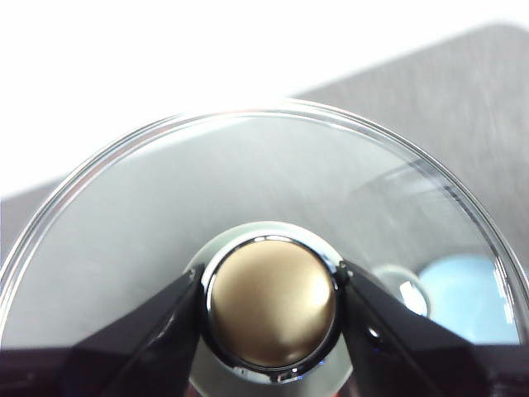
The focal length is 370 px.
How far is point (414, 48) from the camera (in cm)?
81.3
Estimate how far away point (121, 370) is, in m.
0.070
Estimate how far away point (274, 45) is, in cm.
64.7
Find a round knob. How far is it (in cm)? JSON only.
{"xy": [273, 293], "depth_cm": 10.5}
